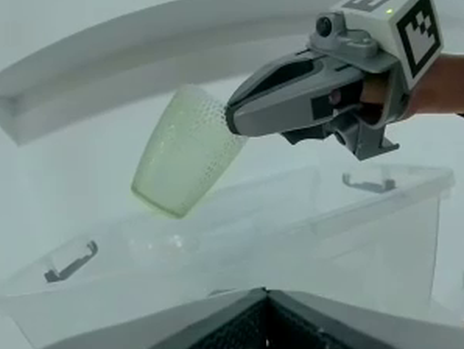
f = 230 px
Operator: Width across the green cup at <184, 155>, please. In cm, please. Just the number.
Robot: 6.7
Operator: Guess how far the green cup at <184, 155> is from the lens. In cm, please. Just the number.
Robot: 18.5
